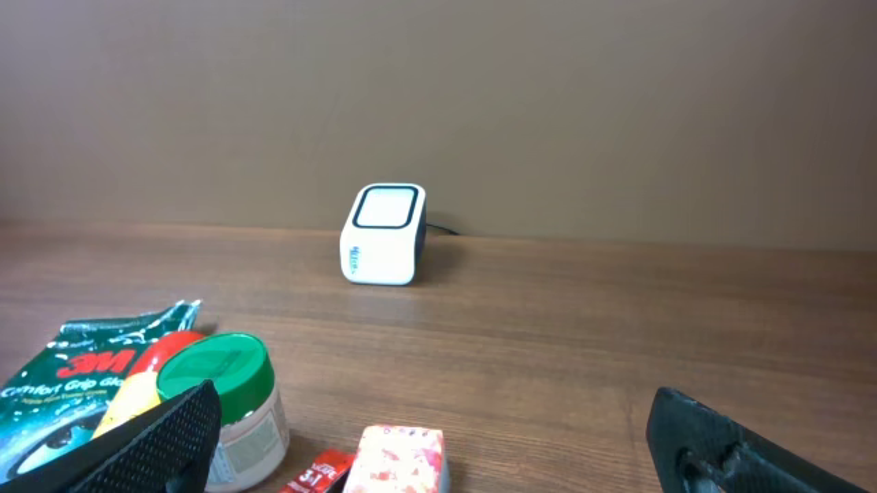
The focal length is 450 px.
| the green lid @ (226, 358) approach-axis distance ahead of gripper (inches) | 6.0 |
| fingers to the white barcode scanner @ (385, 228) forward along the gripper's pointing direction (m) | 0.409 |
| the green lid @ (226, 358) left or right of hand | left |
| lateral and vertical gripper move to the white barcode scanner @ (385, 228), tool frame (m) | left by 0.060, down by 0.127 |
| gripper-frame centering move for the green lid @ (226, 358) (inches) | left by 5.2, down by 4.3 |
